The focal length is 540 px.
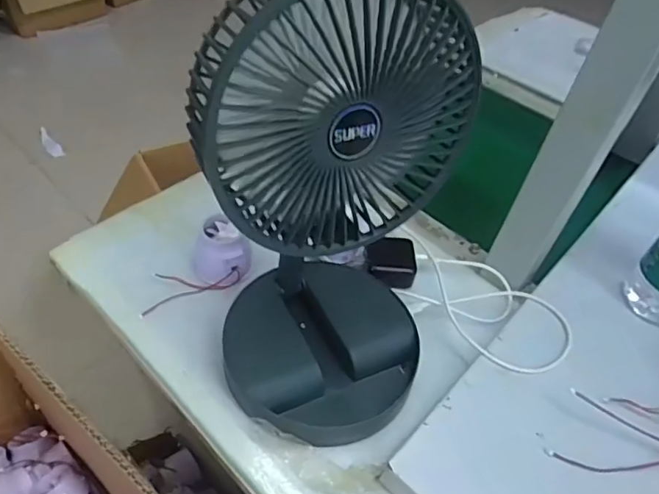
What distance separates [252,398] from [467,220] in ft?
1.615

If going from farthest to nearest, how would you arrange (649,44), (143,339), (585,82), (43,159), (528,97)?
(43,159) → (528,97) → (143,339) → (585,82) → (649,44)

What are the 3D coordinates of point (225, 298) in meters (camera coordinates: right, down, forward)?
(-0.095, 0.047, 0.485)

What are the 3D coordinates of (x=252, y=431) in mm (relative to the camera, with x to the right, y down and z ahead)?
(-59, 141, 409)

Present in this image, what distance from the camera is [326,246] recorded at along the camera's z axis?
0.337 m

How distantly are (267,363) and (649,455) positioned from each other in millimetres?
292

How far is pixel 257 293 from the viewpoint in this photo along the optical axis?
1.532 feet

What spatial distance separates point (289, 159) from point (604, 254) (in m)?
0.364

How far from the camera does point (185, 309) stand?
0.474 m

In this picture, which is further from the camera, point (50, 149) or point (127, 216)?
point (50, 149)

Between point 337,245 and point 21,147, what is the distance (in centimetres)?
169.3

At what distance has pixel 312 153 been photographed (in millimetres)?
294

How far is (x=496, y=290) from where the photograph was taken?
1.721ft

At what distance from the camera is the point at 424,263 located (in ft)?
1.717

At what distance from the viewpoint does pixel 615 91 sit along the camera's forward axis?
38.9 centimetres

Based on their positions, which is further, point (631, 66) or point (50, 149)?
point (50, 149)

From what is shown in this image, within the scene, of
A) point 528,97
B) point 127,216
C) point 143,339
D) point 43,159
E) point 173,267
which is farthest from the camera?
point 43,159

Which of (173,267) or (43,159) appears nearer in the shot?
(173,267)

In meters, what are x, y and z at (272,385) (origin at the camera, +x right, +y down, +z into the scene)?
(-0.045, 0.108, 0.416)

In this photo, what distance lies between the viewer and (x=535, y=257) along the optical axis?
0.505 metres

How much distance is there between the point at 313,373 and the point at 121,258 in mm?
227

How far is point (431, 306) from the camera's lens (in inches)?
19.16

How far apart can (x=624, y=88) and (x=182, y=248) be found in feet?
1.262
